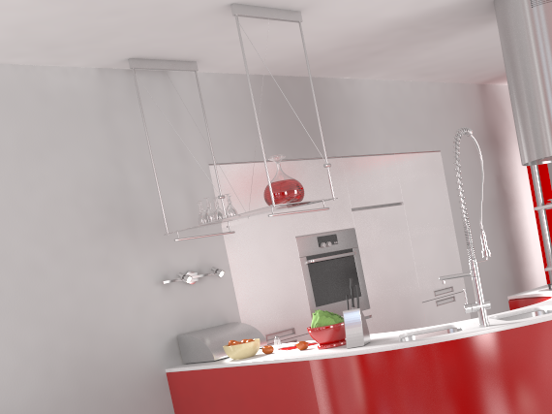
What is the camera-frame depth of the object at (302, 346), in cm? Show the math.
Edges: (280, 347), (318, 345)
Physical span across the line of sight ≈ 20.8 cm
Apparent span = √((318 − 280)² + (347 − 345)²) = 38 px
Focal length ≈ 860 px
Distance from the camera = focal length × physical span / apparent span = 860 × 20.8 / 38 = 470.7 cm
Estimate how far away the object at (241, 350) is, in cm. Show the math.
Edges: (223, 349), (260, 346)
Physical span across the line of sight ≈ 20.0 cm
Apparent span = √((260 − 223)² + (349 − 346)²) = 37 px
Distance from the camera = focal length × physical span / apparent span = 860 × 20.0 / 37 = 464.9 cm
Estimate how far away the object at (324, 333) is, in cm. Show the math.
Edges: (307, 332), (344, 325)
Physical span across the line of sight ≈ 19.3 cm
Apparent span = √((344 − 307)² + (332 − 325)²) = 38 px
Distance from the camera = focal length × physical span / apparent span = 860 × 19.3 / 38 = 436.8 cm
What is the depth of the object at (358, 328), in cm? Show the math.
Edges: (352, 308), (360, 347)
Physical span across the line of sight ≈ 18.9 cm
Apparent span = √((360 − 352)² + (347 − 308)²) = 40 px
Distance from the camera = focal length × physical span / apparent span = 860 × 18.9 / 40 = 406.3 cm
